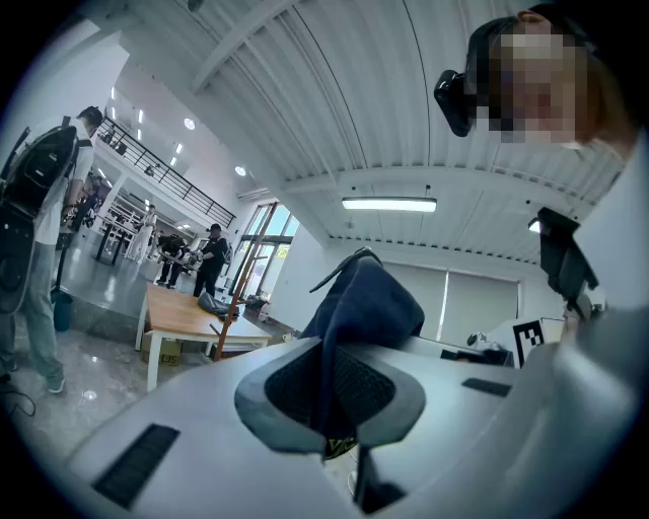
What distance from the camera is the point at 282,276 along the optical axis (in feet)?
14.249

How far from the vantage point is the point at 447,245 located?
257.0cm

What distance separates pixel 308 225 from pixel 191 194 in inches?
249.90

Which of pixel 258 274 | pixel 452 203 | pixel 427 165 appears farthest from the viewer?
pixel 258 274

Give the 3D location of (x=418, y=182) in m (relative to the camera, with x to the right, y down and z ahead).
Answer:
(1.123, -0.913, 1.519)

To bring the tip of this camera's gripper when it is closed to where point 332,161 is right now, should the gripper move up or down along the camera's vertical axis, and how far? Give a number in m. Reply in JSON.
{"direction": "up", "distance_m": 1.358}

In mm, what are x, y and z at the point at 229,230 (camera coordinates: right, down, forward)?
(-4755, -1532, 7080)

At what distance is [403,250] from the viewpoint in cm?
312.8

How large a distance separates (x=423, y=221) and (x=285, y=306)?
12.085 feet

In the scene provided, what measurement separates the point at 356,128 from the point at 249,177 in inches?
275.97

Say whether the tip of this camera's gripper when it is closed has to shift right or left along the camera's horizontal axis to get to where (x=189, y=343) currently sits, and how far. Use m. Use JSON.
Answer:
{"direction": "left", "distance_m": 1.783}

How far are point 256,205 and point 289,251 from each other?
169.65 inches

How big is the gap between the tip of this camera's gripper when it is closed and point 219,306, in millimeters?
1807

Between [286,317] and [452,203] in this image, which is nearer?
[452,203]

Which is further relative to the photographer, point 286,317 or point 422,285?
point 286,317

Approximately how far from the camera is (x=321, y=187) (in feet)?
6.782

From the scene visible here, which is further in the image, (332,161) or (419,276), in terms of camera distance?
(419,276)

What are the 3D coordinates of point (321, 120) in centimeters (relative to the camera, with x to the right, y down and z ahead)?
(-0.8, -151.4, 130.8)

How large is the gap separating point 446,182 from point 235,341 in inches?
102.06

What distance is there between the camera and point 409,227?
2.544m

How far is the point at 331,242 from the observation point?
4.017 m

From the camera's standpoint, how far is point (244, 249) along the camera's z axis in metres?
6.291

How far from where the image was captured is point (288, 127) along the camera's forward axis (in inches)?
57.58

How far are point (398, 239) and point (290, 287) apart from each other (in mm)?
2925

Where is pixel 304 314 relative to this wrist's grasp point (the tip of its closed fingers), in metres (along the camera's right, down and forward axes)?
(-0.450, 1.287, 3.527)

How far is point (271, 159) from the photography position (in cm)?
202.9

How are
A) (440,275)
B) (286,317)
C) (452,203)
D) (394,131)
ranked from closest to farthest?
1. (394,131)
2. (452,203)
3. (440,275)
4. (286,317)
